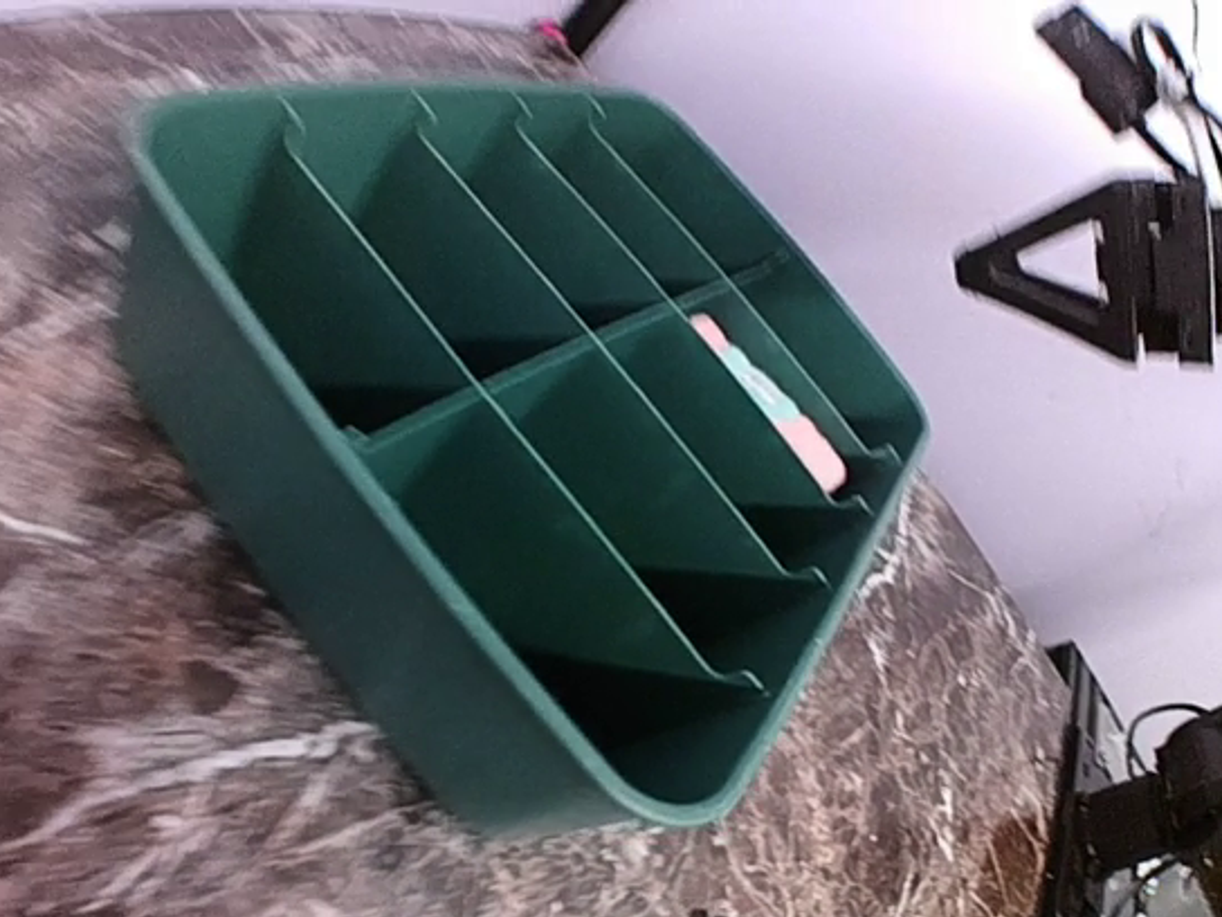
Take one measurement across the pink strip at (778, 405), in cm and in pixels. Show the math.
Real size ≈ 9.5 cm
Edge pixels: (707, 315), (841, 485)
Size in the image = √((841 − 707)² + (485 − 315)²) = 216 px
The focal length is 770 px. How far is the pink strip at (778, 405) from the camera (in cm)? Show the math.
Distance from the camera = focal length × real size / size in the image = 770 × 9.5 / 216 = 33.9 cm
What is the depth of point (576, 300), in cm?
31.1
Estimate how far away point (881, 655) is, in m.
0.40
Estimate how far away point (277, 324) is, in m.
0.24
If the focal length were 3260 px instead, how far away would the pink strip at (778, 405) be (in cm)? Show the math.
Distance from the camera = focal length × real size / size in the image = 3260 × 9.5 / 216 = 143.4 cm
